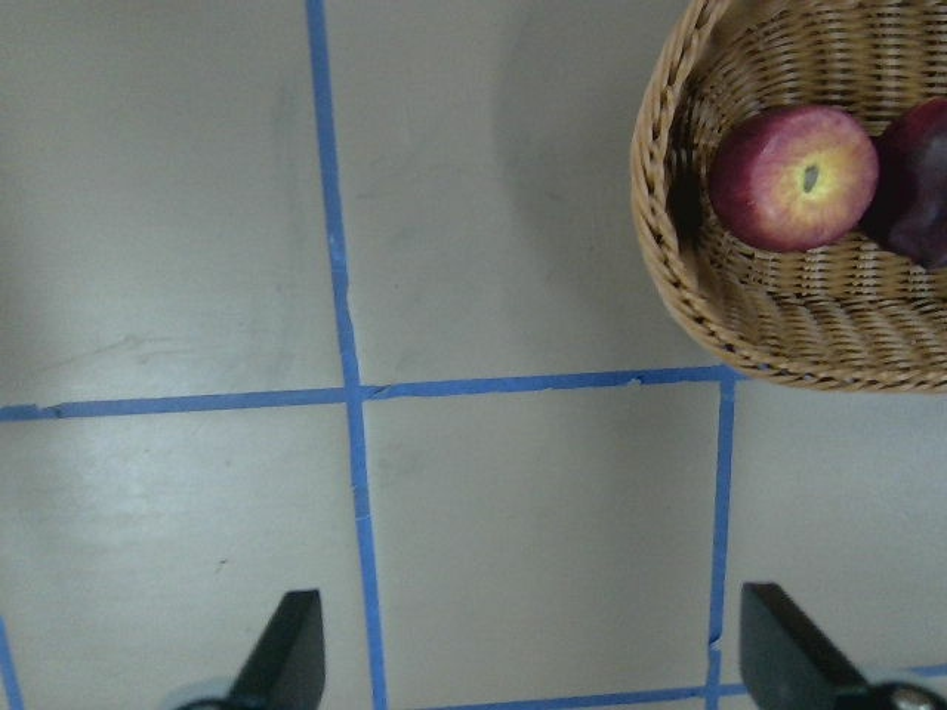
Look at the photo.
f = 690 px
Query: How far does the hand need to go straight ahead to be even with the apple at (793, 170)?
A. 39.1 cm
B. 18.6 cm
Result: B
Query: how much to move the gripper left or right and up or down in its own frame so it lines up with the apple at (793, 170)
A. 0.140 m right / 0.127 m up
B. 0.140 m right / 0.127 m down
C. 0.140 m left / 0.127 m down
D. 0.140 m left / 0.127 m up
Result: A
